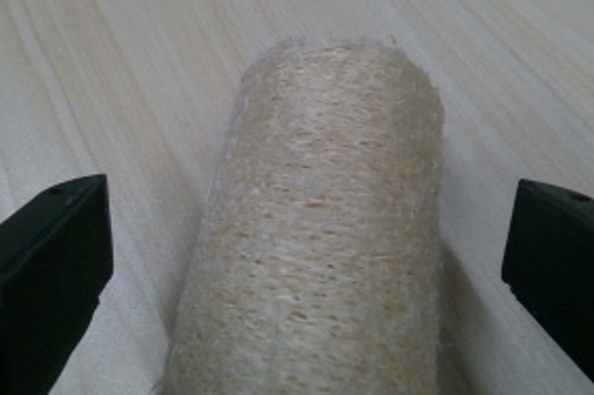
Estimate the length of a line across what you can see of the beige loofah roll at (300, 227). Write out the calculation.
Actual size ≈ 4.2 cm
Endpoints: (201, 226), (434, 230)
Size in the image = √((434 - 201)² + (230 - 226)²) = 233 px
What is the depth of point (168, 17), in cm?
14.9
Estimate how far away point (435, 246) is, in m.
0.084
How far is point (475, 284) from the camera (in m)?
0.112
